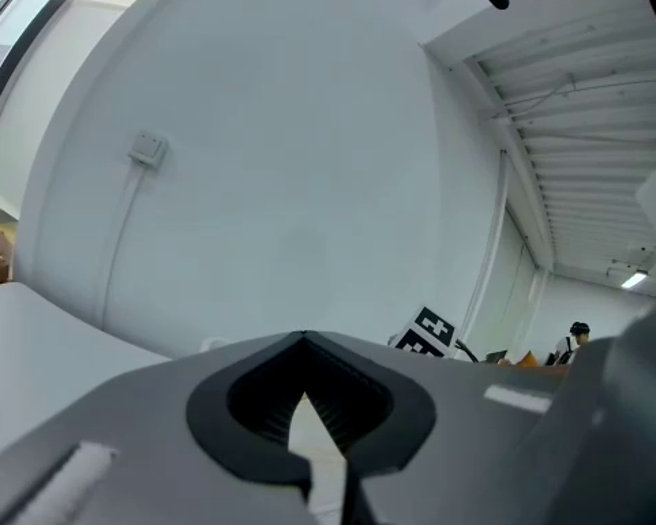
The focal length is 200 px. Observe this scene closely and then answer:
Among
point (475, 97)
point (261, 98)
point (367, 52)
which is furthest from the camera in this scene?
point (475, 97)

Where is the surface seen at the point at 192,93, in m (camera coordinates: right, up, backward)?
(-0.385, 0.484, -0.397)

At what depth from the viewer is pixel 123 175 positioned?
0.372 metres

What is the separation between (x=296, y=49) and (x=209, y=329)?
3.306ft

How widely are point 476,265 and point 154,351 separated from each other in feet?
5.996

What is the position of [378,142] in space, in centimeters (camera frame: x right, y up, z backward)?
(20.9, 46.7, -72.2)

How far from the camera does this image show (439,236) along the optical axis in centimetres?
102.0

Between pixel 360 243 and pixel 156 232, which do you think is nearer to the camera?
pixel 156 232

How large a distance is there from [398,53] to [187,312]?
4.613ft

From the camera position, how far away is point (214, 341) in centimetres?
30.1

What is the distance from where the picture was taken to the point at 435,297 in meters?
1.117

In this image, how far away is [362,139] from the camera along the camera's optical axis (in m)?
0.686

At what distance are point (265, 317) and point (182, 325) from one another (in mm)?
269

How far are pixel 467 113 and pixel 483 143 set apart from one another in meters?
0.281

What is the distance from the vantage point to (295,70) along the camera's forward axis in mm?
511

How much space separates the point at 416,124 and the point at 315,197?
2.101 ft

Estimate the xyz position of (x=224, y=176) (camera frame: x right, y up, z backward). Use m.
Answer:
(-0.296, 0.243, -0.509)

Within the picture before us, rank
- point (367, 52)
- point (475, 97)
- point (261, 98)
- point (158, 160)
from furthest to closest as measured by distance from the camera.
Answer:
point (475, 97)
point (367, 52)
point (261, 98)
point (158, 160)

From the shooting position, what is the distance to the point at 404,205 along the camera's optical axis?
848 mm

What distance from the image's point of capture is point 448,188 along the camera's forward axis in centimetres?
98.8

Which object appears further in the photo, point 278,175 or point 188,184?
point 278,175

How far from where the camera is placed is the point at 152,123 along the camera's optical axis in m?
0.369

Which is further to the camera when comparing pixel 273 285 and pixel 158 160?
pixel 273 285
